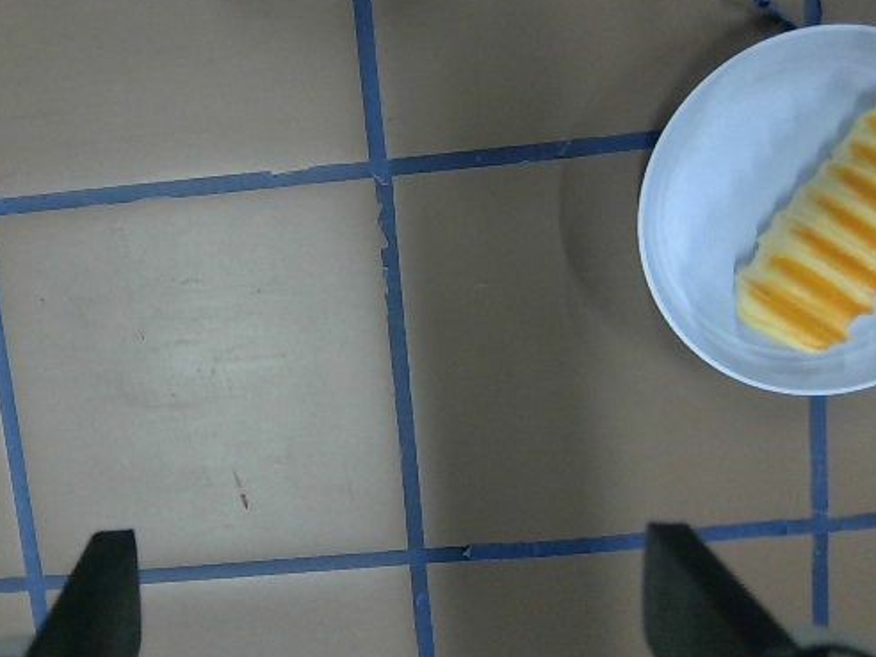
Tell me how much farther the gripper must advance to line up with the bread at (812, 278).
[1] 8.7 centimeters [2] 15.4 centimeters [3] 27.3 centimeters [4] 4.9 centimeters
3
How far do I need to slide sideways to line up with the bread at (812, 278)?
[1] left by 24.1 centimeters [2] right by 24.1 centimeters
2
